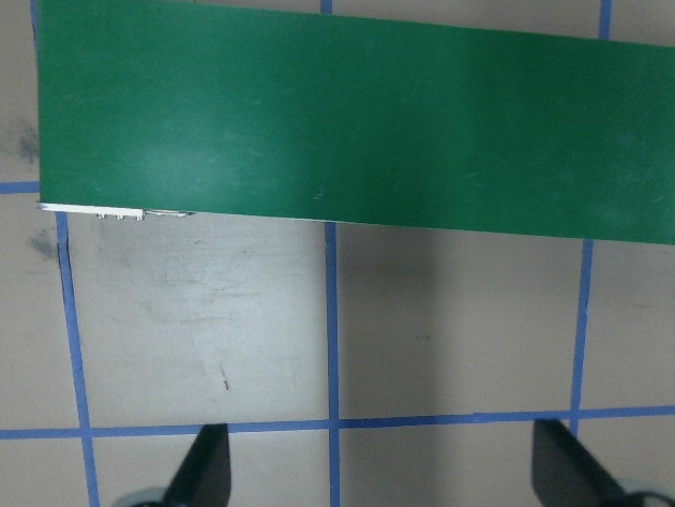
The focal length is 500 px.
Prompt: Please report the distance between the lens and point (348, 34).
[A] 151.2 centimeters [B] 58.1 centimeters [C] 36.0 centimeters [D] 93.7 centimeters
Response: [C]

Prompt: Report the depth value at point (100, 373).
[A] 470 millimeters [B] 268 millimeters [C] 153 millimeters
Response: [A]

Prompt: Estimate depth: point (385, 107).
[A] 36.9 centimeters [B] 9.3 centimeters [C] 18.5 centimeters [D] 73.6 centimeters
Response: [A]

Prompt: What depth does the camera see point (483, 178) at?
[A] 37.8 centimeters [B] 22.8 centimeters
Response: [A]

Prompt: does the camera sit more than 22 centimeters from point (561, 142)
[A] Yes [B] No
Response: [A]

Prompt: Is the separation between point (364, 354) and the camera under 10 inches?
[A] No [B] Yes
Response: [A]

